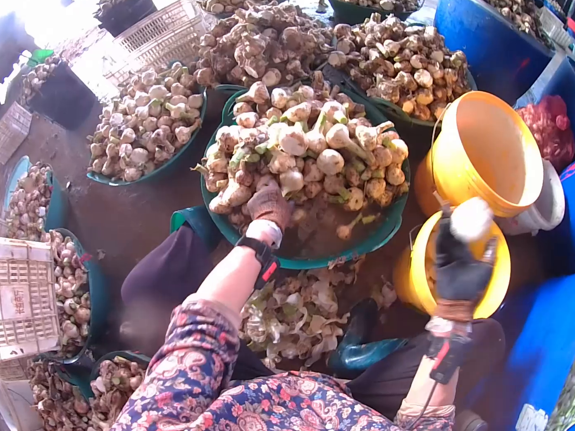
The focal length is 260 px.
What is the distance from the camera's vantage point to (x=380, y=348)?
0.516 metres

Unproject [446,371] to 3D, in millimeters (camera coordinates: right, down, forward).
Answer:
(210, 194, 234)

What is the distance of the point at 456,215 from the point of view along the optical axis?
30.7cm

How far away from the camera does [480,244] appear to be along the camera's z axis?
289 mm

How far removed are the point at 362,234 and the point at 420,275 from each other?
18.5 cm

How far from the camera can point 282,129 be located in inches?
21.61

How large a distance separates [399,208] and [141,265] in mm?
590

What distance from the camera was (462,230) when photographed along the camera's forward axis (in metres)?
0.302

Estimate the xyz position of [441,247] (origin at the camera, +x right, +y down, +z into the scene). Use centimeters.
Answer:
(22.9, 4.4, 32.7)

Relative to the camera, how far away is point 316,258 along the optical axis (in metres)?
0.605

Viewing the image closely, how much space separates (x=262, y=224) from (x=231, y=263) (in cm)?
9.9

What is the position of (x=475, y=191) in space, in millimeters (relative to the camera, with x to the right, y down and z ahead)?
(396, -56, 428)

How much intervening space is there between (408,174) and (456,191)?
14.7cm

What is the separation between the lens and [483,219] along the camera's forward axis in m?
0.283

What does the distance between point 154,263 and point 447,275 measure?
0.494 metres

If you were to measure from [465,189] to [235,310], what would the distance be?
19.95 inches

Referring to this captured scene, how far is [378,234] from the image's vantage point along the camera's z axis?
58.5 centimetres

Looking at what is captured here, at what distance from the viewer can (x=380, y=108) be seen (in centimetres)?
65.7

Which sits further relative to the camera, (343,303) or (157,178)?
(157,178)
